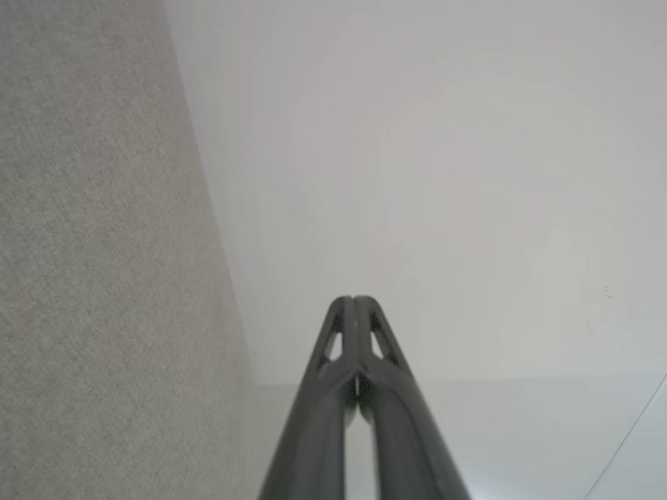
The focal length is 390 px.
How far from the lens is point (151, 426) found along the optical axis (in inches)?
10.66

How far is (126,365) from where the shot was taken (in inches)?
9.68

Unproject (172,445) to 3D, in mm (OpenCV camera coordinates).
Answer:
(-120, 145, 301)

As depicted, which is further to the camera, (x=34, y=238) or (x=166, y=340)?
(x=166, y=340)

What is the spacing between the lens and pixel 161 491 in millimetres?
285

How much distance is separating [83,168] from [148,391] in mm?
148

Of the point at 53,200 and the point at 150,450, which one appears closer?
the point at 53,200

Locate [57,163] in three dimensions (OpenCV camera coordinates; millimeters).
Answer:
(-133, -42, 195)

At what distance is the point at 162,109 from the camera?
306 millimetres

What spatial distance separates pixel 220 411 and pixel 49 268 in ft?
0.861

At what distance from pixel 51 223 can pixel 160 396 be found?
0.148m

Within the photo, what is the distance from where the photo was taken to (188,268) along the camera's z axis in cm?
34.1

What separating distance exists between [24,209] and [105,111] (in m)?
0.085

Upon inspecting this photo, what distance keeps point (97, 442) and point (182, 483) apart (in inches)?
5.06

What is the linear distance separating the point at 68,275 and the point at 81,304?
18 millimetres

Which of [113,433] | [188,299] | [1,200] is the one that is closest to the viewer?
[1,200]

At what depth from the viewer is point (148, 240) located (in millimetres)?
275

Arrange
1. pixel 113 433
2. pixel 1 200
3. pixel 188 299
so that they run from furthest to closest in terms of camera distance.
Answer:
pixel 188 299 → pixel 113 433 → pixel 1 200

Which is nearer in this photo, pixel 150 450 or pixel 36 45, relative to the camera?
pixel 36 45

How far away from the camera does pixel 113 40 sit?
24.3 cm

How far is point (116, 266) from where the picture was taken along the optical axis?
23.8 centimetres

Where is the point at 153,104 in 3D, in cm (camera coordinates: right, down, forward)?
(-13.1, -10.6, 29.2)

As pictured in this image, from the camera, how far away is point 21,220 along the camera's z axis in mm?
174
